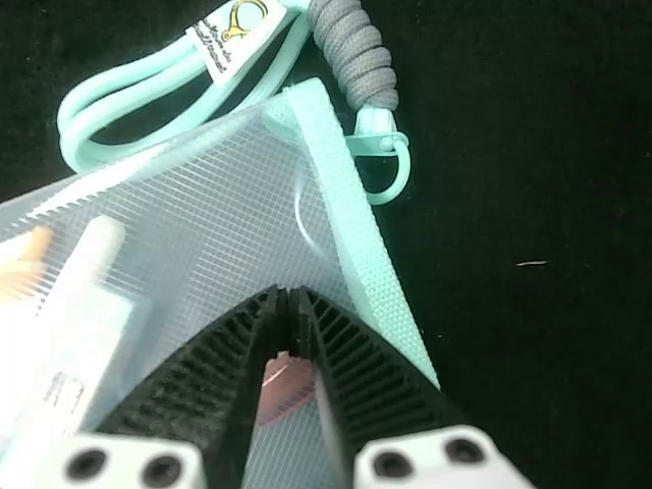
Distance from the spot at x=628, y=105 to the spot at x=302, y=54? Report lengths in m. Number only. 0.102
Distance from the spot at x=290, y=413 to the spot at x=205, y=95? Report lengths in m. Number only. 0.100
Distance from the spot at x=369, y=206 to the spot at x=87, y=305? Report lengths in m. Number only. 0.087
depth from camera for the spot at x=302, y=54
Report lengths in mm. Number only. 149
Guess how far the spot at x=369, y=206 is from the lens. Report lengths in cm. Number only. 13.2
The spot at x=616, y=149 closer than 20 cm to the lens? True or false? true
